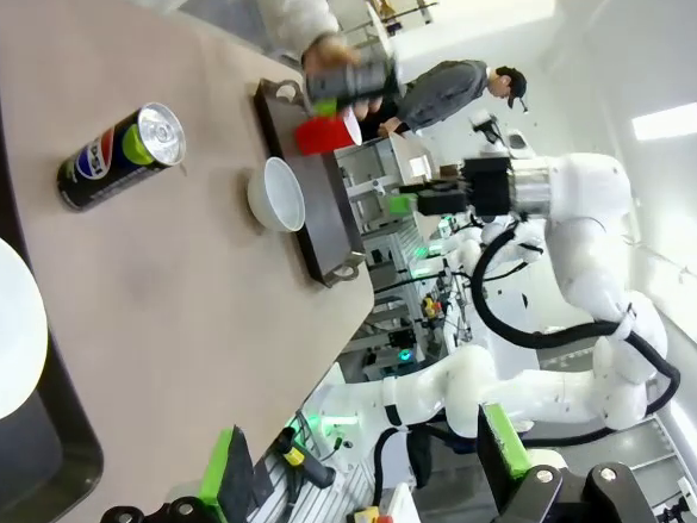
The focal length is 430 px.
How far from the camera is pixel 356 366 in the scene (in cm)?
304.4

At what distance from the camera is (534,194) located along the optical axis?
515 millimetres

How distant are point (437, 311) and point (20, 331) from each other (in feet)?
9.343

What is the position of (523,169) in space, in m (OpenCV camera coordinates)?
(0.225, -0.117, 0.516)

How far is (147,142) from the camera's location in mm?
285

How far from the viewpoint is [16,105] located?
277mm

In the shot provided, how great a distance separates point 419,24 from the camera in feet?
12.400

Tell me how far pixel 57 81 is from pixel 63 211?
137mm

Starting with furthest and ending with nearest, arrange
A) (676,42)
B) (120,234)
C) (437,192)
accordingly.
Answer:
1. (676,42)
2. (437,192)
3. (120,234)

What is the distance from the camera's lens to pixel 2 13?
253 millimetres

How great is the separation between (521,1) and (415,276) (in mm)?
3081

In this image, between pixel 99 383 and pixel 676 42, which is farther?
pixel 676 42

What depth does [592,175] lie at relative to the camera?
486 millimetres

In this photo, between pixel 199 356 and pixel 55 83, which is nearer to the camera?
pixel 55 83

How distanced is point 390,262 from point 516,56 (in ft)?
9.004

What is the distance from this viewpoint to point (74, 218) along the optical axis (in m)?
0.341

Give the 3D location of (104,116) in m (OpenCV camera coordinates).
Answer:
(-0.265, -0.160, 0.402)

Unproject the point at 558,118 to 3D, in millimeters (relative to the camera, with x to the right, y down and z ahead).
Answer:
(2203, -1491, 4001)

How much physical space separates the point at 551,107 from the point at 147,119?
460.9cm

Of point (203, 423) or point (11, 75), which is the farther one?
point (203, 423)

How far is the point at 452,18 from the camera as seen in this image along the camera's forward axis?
3.708 metres

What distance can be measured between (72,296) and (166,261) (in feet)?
0.533

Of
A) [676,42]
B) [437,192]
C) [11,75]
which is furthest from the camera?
[676,42]
